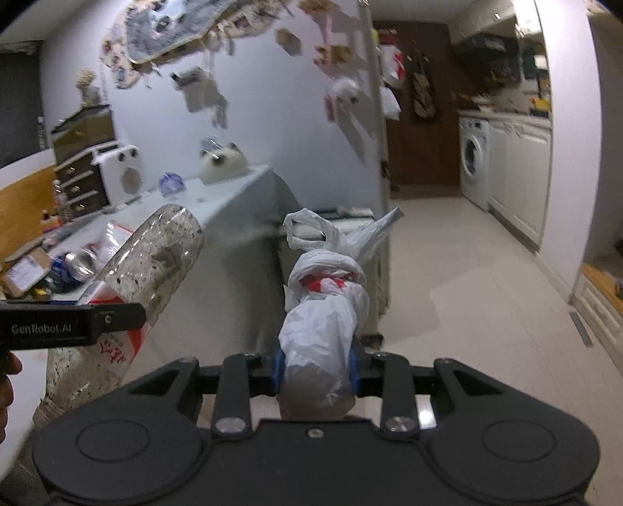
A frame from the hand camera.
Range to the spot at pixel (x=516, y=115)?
1398 mm.
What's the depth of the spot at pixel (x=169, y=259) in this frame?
222 mm.
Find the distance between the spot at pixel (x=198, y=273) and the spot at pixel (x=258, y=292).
329 mm.
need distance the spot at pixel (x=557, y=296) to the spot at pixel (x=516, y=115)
1198 mm.
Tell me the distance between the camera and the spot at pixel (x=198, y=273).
501 mm.
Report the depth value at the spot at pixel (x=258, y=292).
822 mm.
